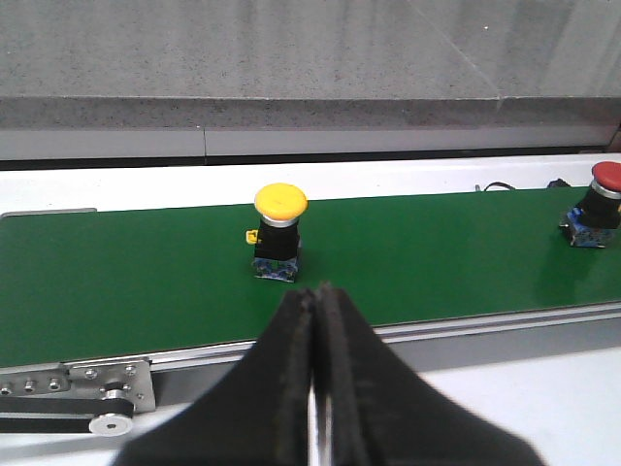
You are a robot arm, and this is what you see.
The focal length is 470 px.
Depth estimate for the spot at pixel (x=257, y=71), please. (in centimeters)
The spot at pixel (x=257, y=71) appears at a camera distance of 59.8 cm.

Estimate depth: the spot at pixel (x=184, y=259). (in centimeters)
Seen from the camera, the spot at pixel (x=184, y=259) lies at a depth of 38.6 cm.

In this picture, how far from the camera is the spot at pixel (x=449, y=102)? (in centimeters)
The spot at pixel (x=449, y=102) appears at a camera distance of 59.5 cm.

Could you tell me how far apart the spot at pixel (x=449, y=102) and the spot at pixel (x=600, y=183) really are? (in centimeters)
The real-world distance between the spot at pixel (x=449, y=102) and the spot at pixel (x=600, y=183) is approximately 24.2 cm.

